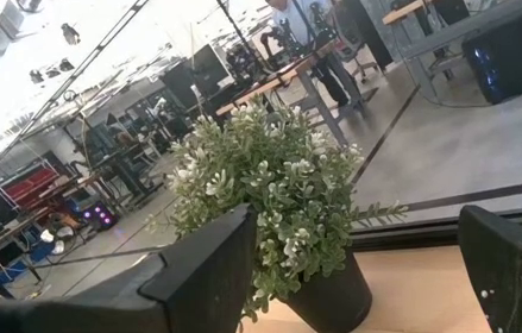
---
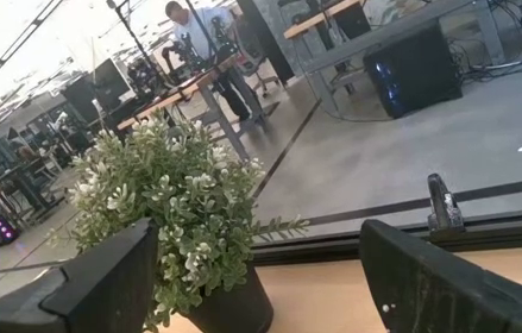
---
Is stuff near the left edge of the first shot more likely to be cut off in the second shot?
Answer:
yes
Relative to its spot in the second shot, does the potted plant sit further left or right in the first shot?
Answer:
right
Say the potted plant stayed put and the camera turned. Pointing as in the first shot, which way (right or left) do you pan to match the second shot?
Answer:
right
